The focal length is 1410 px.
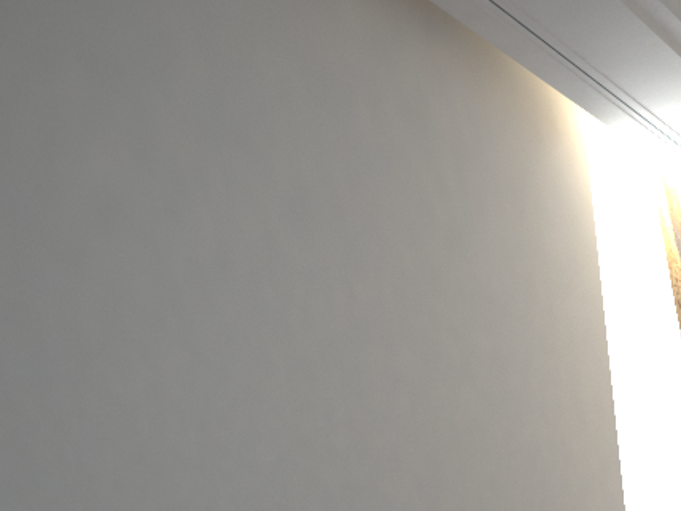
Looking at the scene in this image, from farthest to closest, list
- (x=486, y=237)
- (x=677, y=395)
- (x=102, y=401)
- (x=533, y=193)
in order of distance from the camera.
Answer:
1. (x=677, y=395)
2. (x=533, y=193)
3. (x=486, y=237)
4. (x=102, y=401)

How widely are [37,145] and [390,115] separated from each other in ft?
7.56

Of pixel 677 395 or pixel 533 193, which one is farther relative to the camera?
pixel 677 395

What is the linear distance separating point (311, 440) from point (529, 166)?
2813 mm

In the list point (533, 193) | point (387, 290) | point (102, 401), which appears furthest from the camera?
point (533, 193)

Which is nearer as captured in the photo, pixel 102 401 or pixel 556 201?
pixel 102 401

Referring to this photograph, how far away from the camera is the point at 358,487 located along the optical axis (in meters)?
5.44

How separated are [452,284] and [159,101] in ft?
6.82

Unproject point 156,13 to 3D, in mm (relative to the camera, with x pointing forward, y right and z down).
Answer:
(4952, -628, -825)

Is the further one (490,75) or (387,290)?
(490,75)

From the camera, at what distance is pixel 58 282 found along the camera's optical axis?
13.9 feet

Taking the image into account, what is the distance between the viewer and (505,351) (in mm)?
6828

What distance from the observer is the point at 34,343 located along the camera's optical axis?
13.5 feet

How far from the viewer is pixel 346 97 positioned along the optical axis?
5.97 metres

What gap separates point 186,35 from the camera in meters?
5.08

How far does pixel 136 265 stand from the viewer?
180 inches

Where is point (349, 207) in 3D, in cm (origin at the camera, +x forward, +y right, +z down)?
(581, 4, -19)

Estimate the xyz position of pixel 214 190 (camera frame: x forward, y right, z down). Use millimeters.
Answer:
(5022, -443, -227)

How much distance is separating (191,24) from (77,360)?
1453mm

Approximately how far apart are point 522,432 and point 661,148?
2489mm

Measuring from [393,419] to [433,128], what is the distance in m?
1.54

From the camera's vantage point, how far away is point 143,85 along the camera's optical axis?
481cm

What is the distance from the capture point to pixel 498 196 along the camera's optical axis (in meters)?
7.12
